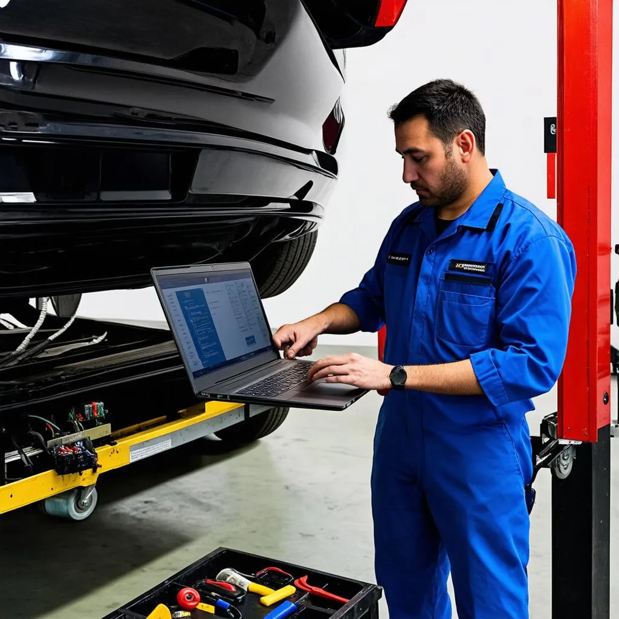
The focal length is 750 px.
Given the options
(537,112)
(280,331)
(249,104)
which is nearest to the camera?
(249,104)

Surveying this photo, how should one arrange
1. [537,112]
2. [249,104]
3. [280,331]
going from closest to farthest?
[249,104]
[280,331]
[537,112]

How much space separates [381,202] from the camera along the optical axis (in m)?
5.56

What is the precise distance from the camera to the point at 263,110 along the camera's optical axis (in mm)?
1485

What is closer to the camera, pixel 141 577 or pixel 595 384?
pixel 595 384

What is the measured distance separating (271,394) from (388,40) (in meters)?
4.55

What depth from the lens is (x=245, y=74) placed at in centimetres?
139

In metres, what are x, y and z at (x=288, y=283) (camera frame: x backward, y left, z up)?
(-2.85, 0.08, 0.10)

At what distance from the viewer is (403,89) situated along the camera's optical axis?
17.7 ft

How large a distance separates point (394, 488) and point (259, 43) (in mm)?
956

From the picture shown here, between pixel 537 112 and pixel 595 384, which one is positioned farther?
pixel 537 112

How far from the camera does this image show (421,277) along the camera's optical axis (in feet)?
5.08

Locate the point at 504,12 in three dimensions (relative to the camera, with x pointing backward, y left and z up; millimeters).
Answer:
(-5027, -1312, 2000)

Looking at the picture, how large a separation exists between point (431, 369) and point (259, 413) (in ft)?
4.15

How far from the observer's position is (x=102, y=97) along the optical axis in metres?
1.18

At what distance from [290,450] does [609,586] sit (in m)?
1.65

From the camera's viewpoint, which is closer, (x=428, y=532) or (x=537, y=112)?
(x=428, y=532)

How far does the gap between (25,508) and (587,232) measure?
2.07 metres

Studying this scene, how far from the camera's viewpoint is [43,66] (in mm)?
1104

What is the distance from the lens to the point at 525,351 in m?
1.38

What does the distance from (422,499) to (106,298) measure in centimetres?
578

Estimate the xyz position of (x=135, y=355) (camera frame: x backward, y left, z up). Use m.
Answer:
(-2.33, 0.54, -0.14)

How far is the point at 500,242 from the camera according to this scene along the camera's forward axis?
4.88ft
